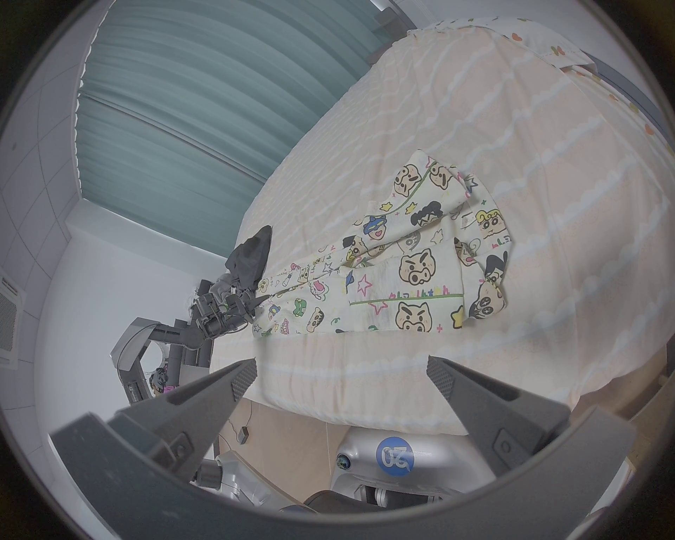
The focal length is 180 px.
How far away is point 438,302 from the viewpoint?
0.568 feet

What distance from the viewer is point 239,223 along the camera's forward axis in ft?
7.028

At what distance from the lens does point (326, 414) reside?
0.268m

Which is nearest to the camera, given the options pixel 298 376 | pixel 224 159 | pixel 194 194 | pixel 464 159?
pixel 464 159

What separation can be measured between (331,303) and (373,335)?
10.0 centimetres

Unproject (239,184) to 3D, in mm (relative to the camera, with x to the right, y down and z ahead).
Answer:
(-1015, -894, 1663)

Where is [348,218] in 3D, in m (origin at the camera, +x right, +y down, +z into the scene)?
(0.025, -0.110, 0.378)

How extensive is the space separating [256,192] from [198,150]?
2.404 feet

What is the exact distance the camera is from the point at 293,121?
47.87 inches

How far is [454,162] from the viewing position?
227 mm

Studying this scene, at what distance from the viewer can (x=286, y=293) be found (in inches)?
16.38

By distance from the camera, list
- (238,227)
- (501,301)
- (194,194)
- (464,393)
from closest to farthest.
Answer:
(464,393) < (501,301) < (194,194) < (238,227)

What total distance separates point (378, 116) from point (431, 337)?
553mm

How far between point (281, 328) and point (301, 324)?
3.36 inches

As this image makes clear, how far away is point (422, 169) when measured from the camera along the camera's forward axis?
0.221 m

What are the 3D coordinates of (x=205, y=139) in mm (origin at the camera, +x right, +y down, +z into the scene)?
(-1172, -1165, 1174)

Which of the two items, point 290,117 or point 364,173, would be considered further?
point 290,117

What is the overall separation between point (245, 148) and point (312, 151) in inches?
41.63

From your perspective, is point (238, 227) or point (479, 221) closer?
point (479, 221)

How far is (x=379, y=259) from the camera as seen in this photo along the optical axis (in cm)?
28.7

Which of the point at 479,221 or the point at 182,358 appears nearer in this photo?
the point at 479,221

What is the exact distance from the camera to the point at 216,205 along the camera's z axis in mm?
1819

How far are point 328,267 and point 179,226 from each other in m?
2.724
